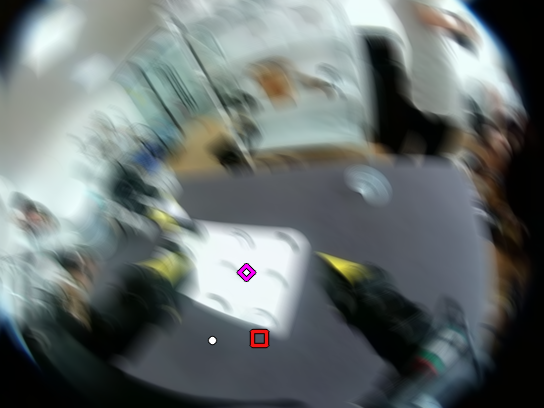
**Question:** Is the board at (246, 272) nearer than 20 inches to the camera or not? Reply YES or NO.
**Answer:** YES

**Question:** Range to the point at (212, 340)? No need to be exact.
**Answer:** Roughly 8 inches

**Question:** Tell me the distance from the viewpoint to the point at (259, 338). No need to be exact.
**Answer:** Roughly 8 inches

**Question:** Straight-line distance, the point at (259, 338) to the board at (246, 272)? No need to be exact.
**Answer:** Roughly 4 inches

